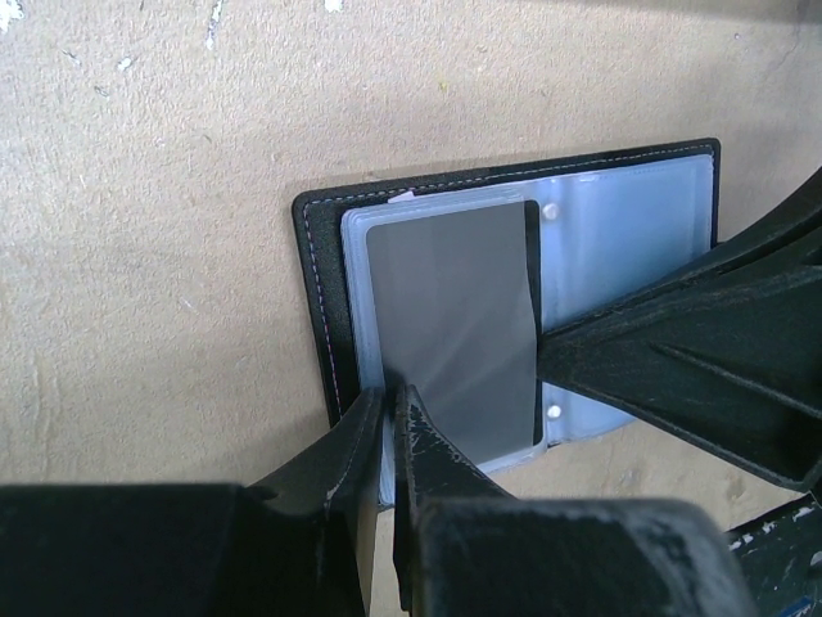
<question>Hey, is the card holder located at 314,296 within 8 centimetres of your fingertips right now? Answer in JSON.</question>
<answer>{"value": true}</answer>
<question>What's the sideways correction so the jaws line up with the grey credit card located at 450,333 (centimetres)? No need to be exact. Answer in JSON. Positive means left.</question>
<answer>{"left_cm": -2}</answer>
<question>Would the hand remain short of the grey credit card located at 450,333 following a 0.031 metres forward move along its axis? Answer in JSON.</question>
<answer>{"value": false}</answer>
